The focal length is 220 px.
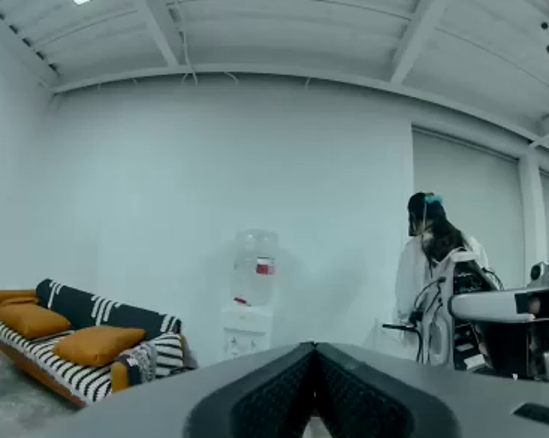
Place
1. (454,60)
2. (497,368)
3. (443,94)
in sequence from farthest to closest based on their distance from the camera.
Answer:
1. (443,94)
2. (454,60)
3. (497,368)

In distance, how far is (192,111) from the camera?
1.96 metres

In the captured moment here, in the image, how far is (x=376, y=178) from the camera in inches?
66.08

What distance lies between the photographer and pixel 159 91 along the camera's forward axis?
6.787ft

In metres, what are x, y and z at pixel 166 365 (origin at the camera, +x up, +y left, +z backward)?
(-0.860, 0.682, -1.174)

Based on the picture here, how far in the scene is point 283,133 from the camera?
182.4 cm

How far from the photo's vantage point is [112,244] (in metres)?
1.76

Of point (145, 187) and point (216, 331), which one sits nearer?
point (216, 331)

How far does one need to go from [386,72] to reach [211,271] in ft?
7.27

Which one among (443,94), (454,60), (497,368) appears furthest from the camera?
(443,94)

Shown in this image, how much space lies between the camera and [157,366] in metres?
1.09

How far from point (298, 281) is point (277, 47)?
6.481ft

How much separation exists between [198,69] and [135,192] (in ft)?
3.98

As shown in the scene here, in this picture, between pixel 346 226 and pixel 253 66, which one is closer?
pixel 346 226

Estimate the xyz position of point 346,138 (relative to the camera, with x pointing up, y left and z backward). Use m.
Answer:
(0.687, -0.580, -1.774)

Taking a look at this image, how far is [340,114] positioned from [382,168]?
23.76 inches

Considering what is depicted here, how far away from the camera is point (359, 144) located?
1.75 meters

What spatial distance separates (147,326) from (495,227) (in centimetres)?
333.9

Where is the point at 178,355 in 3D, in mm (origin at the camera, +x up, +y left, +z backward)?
(-887, 670, -1335)

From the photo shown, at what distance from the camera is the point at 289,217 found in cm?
166.4

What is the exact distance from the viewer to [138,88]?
2114 millimetres

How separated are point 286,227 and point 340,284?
57.3 cm

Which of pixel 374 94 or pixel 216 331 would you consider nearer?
pixel 216 331
